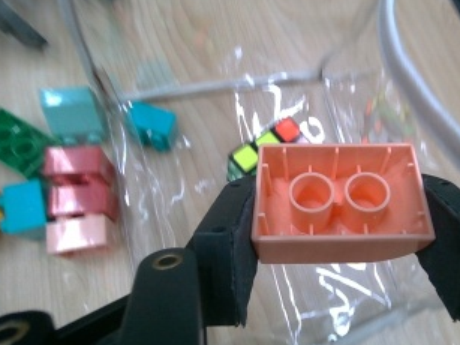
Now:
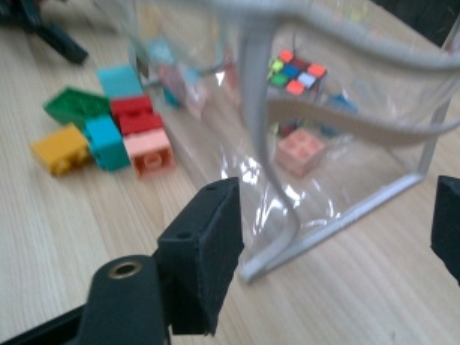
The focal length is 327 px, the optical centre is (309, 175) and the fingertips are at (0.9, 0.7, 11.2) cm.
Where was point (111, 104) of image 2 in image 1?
[46, 158]
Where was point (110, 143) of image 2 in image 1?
[27, 226]
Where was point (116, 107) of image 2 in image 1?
[49, 167]
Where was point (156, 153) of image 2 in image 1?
[87, 249]
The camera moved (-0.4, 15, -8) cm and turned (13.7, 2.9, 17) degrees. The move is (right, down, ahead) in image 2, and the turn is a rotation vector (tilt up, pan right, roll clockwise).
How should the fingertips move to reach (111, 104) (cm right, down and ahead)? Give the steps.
Same point in image 1: (46, 158)
Lens distortion: small
With the camera's turn undone = (46, 158) rotated by (-13.7, -2.9, -17) degrees = (24, 325)
Shift in y = 325 - 104 = 221 px
Pixels from centre = 325 - 175 = 150 px
Depth = (focal length * move down - pixels from centre * move ahead) / shift = (327 * 15 - 150 * (-8)) / 221 = (4905 - (-1200)) / 221 = 6105 / 221 = 27.6 cm
Right of the camera ≈ -16.9 cm
Down from the camera ≈ -6.1 cm
From the fingertips = (right, down, depth) - fingertips = (-16.9, -6.1, 27.6) - (0.9, 0.7, 11.2) = (-17.8, -6.8, 16.4) cm
If I closed now, would that point be between the fingertips? no
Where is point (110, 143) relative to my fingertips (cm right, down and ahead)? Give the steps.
Same point in image 1: (27, 226)
Lens distortion: small
With the camera's turn undone = (27, 226) rotated by (-13.7, -2.9, -17) degrees = (9, 414)
Shift in y = 414 - 143 = 271 px
Pixels from centre = 414 - 175 = 239 px
Depth = (focal length * move down - pixels from centre * move ahead) / shift = (327 * 15 - 239 * (-8)) / 271 = (4905 - (-1912)) / 271 = 6817 / 271 = 25.2 cm
Right of the camera = (x - centre x) * depth / focal length = (110 - 309) * 25.2 / 327 = -15.3 cm
Down from the camera = (y - centre y) * depth / focal length = (143 - 175) * 25.2 / 327 = -2.5 cm
From the fingertips = (right, down, depth) - fingertips = (-15.3, -2.5, 25.2) - (0.9, 0.7, 11.2) = (-16.2, -3.2, 14.0) cm
If I closed now, would that point be between the fingertips? no
